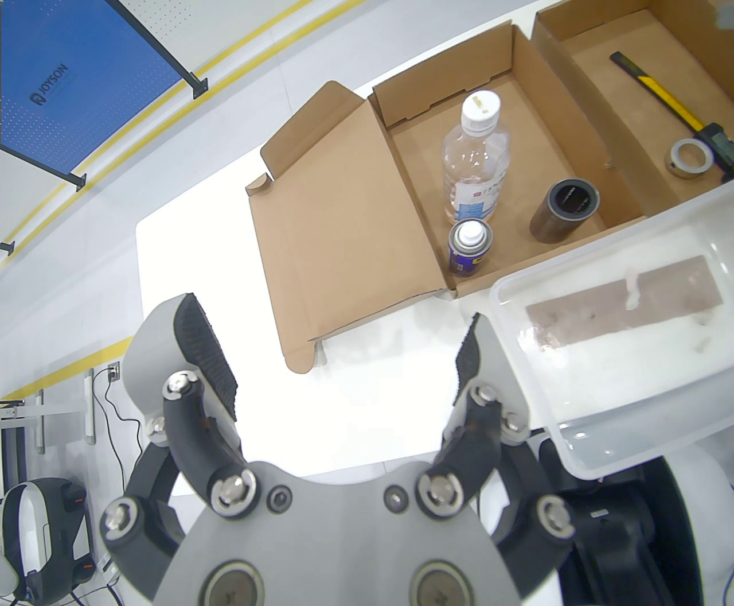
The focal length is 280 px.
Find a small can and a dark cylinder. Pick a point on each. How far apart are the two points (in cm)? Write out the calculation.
Small can: pixel (470, 239), depth ≈ 27.9 cm
Dark cylinder: pixel (569, 202), depth ≈ 29.9 cm
Difference across the image ≈ 13.5 cm
Depth difference = 29.9 - 27.9 = 2.0 cm
Straight-line distance = sqrt(difference across the image^2 + depth difference^2) = sqrt(13.5^2 + 2.0^2) = 13.6 cm
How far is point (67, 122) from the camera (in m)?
1.854
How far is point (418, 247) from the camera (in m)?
0.339
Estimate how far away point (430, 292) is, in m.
0.322
